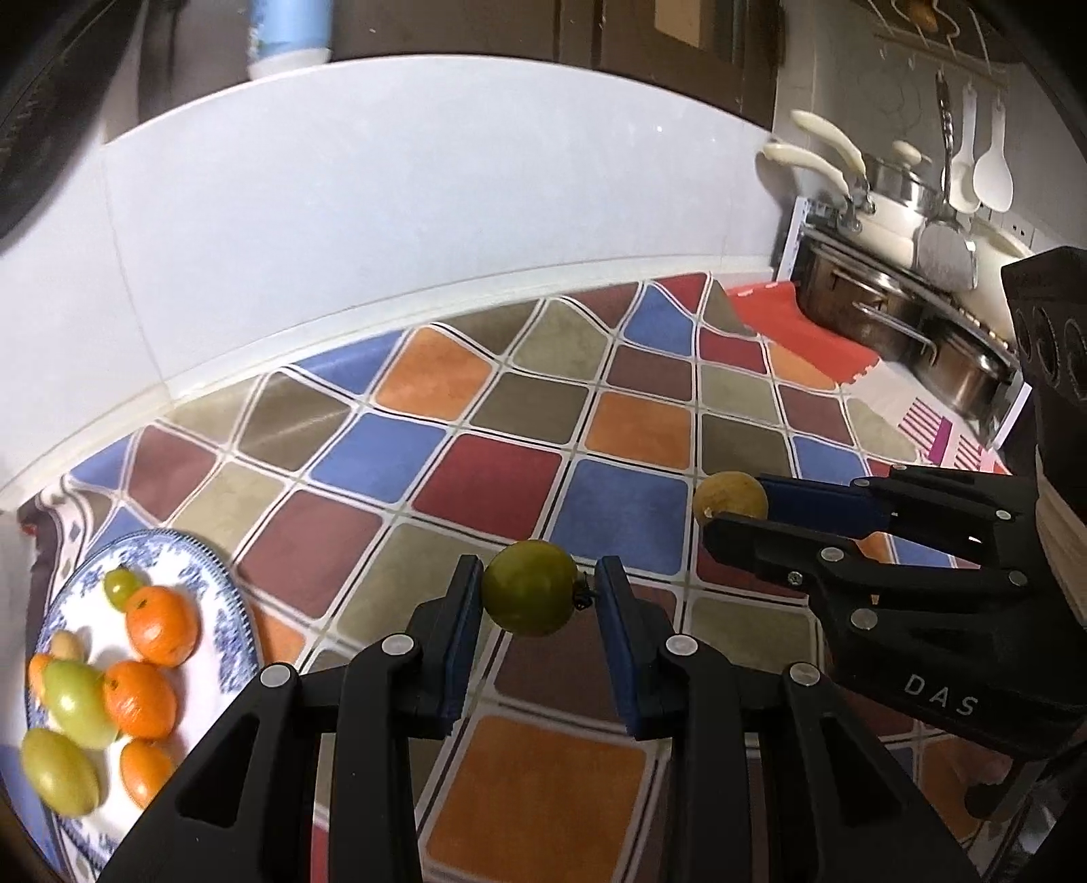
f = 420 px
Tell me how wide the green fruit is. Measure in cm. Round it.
~3 cm
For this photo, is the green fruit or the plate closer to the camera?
the green fruit
